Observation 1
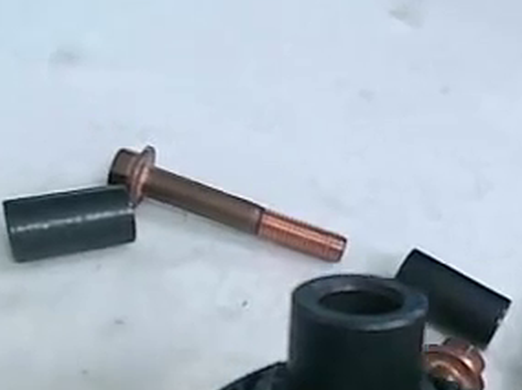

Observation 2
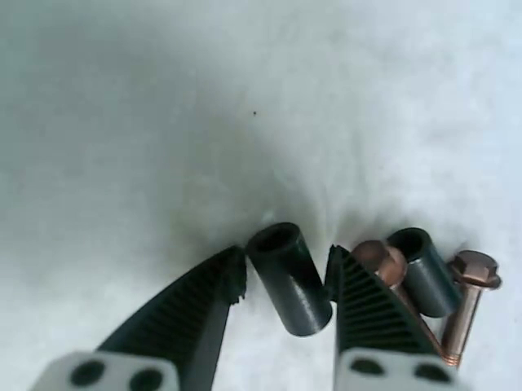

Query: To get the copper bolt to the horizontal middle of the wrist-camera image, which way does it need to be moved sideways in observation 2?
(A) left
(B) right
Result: (A)
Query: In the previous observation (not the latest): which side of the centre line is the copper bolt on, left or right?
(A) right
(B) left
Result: (B)
